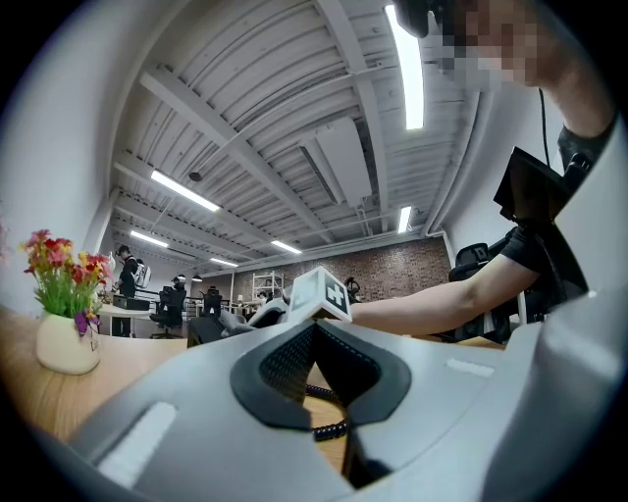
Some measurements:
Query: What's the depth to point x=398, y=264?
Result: 389.0 cm
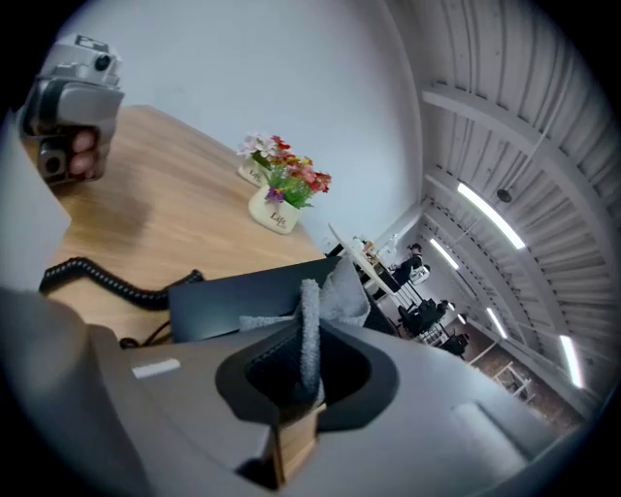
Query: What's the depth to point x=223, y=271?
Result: 16.8 cm
